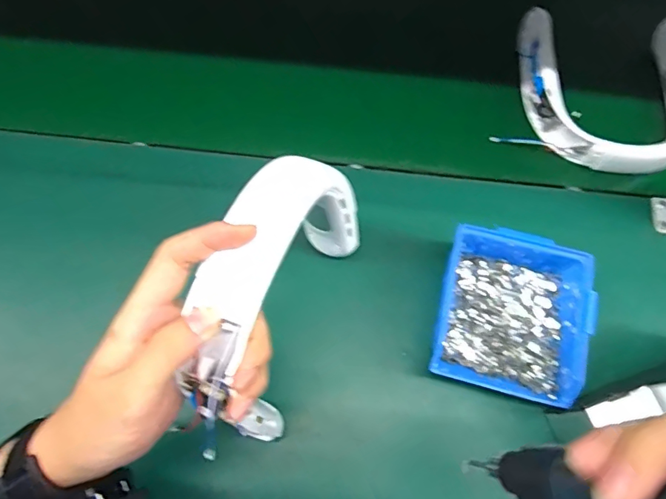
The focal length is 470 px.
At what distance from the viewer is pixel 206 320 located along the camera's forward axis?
0.853ft

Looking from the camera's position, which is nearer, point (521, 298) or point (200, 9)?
point (521, 298)

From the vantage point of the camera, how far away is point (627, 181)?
57.9 cm

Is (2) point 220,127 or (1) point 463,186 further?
(2) point 220,127

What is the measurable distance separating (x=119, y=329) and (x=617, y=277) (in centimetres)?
47.7

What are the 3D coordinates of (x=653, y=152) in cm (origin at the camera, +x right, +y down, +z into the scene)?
(34.6, -10.5, 50.4)

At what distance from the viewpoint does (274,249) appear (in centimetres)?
27.4

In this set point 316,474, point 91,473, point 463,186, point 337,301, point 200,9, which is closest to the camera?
point 91,473

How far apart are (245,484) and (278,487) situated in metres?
0.030

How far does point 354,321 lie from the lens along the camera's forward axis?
46.8 cm

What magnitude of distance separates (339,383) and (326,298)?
85 millimetres

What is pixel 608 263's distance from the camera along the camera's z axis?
0.497m

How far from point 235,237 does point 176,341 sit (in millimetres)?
65

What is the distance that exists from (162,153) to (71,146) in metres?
0.099

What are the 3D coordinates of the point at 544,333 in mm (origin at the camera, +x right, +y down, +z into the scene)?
(194, 77, 428)

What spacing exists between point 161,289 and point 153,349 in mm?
33

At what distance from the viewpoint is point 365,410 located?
436 mm

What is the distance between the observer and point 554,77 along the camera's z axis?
519mm

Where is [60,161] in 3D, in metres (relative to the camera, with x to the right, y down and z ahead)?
(-0.300, -0.096, 0.516)

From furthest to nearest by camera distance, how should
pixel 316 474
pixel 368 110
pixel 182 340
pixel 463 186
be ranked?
1. pixel 368 110
2. pixel 463 186
3. pixel 316 474
4. pixel 182 340

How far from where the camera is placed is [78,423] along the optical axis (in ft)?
0.838

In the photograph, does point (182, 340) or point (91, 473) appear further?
point (91, 473)

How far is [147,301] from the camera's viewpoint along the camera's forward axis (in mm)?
260
